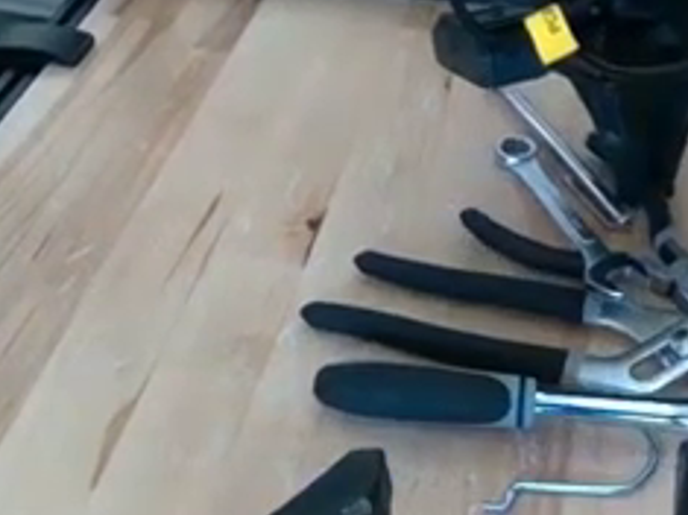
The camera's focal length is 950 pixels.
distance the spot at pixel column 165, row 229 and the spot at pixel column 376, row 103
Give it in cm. 13.5 cm
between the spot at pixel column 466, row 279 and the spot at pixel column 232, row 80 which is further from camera The spot at pixel column 232, row 80
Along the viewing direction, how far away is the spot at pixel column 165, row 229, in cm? 45.1 cm
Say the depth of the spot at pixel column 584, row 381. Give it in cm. 36.1 cm
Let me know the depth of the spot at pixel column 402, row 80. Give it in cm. 52.6 cm
